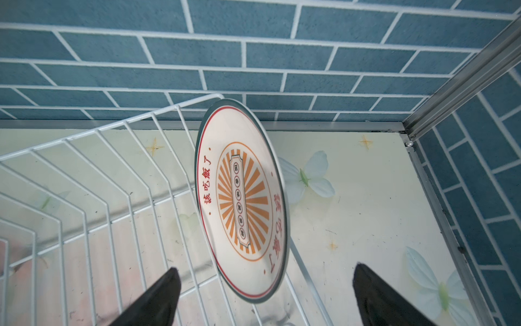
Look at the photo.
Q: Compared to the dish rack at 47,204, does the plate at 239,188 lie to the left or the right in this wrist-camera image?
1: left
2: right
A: 2
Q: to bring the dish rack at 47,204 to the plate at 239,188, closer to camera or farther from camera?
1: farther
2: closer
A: 2
